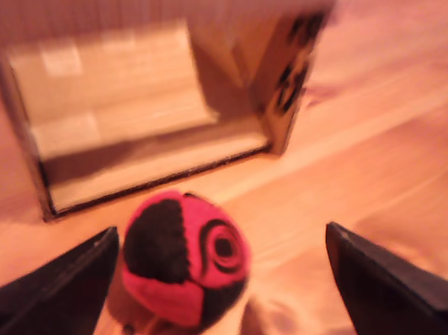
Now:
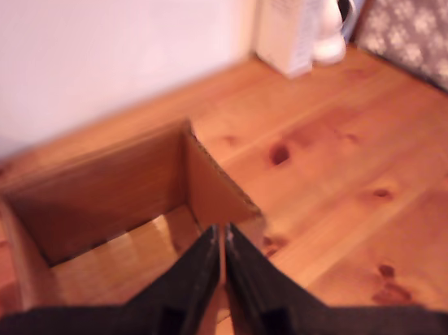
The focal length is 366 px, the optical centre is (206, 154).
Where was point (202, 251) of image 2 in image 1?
on the gripper
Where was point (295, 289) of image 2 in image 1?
on the gripper
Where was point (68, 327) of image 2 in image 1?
on the gripper
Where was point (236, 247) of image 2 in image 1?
on the gripper
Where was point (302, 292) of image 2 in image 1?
on the gripper
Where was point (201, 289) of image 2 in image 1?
on the gripper
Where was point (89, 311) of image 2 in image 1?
on the gripper
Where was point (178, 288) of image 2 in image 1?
on the gripper
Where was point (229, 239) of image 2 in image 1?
on the gripper
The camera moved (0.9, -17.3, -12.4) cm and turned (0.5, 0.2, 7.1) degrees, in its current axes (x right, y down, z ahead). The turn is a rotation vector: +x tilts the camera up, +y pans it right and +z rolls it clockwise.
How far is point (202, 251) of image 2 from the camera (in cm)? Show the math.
Same point in image 1: it moves with the camera, so can't triangulate
Depth by eye ≈ 10.5 cm
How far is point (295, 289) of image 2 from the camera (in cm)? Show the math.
Same point in image 1: it moves with the camera, so can't triangulate
Depth by eye ≈ 8.3 cm
